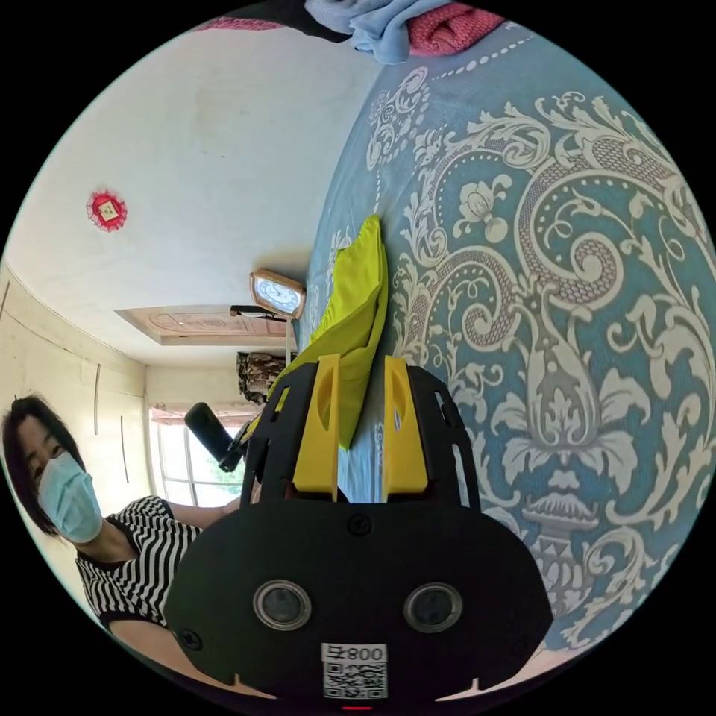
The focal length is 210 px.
### depth check: the spot at x=357, y=229 vs the spot at x=195, y=456, which is farther
the spot at x=195, y=456

### Depth estimate for the spot at x=232, y=206, please. (Unit: cm) Say it as you would aloud.
sixty-one centimetres

### Depth of the spot at x=291, y=305 from the viewer (cm)? Say it as you would aloud.
one hundred thirty-one centimetres

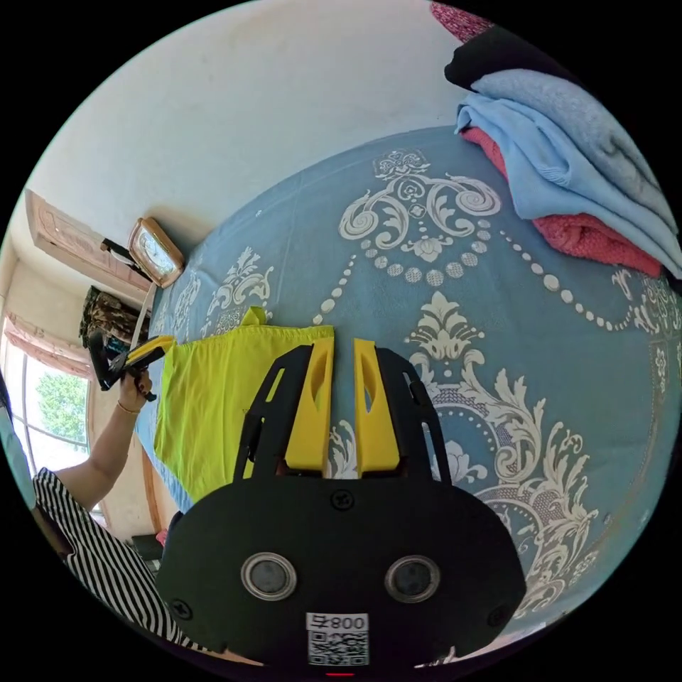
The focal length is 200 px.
### depth check: the spot at x=234, y=254 vs the spot at x=516, y=288, which is farther
the spot at x=234, y=254

### Depth estimate for the spot at x=251, y=391, please. (Unit: cm) Say it as you would aloud.
twenty-four centimetres

### Depth of the spot at x=516, y=386 from the viewer (cm)? Say it as you would aloud.
thirteen centimetres

